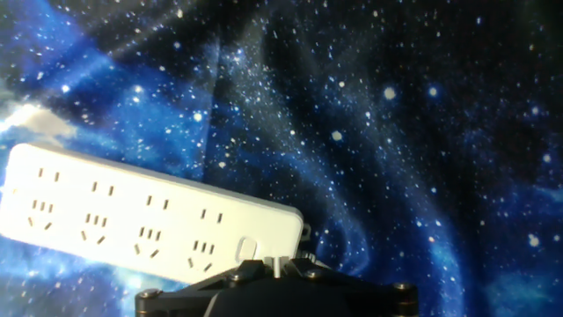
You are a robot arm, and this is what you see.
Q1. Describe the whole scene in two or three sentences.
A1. A white power strip with a row of four socket groups lies on a dark blue and black surface printed with stars and galaxy clouds. The black tip of a gripper shows at the bottom edge of the photo.

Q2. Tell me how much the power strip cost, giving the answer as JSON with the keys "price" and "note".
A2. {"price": null, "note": "The price can't be told from the photo."}

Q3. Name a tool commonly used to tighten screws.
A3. A screwdriver

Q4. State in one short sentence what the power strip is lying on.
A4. The power strip is on a surface with a starry space print.

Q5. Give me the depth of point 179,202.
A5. Around 30 centimetres.

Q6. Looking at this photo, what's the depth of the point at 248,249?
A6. Looks like 30 centimetres.

